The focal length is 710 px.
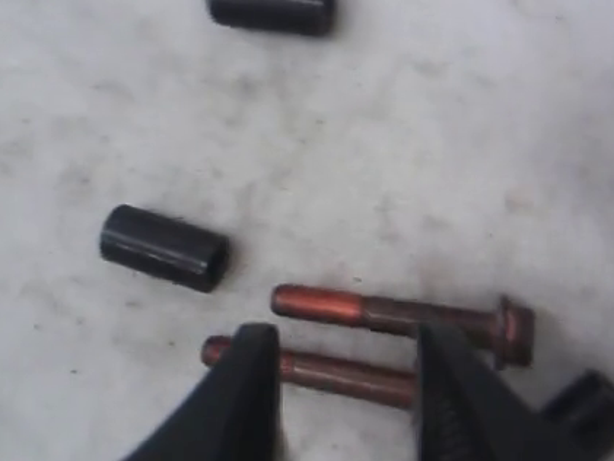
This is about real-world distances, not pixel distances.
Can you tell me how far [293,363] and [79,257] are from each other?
0.078 m

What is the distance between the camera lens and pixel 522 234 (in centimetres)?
20.0

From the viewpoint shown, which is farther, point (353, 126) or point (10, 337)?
point (10, 337)

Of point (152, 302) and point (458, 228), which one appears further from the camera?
point (152, 302)

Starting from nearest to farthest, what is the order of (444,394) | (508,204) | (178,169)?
(444,394) → (508,204) → (178,169)

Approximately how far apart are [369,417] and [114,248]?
0.296 feet

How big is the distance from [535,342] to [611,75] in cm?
7.8

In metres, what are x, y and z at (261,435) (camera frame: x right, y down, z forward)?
(-0.006, 0.028, 0.100)

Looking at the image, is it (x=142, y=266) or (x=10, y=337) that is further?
(x=10, y=337)

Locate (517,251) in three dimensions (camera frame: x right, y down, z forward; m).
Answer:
(0.060, 0.006, 0.201)

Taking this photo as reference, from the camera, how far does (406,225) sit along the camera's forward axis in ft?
0.682

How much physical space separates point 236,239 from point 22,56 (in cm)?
9.1

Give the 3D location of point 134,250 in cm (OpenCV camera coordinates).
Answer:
(-5.0, 0.5, 21.2)

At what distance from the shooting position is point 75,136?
230 millimetres

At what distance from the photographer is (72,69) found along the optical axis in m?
0.228

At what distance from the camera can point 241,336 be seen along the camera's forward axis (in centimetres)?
10.9

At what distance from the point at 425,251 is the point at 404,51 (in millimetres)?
59

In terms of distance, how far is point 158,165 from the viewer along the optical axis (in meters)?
0.224

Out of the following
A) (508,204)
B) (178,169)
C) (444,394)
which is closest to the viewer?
(444,394)

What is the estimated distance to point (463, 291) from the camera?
0.675ft

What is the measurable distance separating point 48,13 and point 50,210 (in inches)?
2.46

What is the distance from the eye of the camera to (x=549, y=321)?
0.201 m

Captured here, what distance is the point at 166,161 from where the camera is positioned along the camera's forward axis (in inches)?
8.79
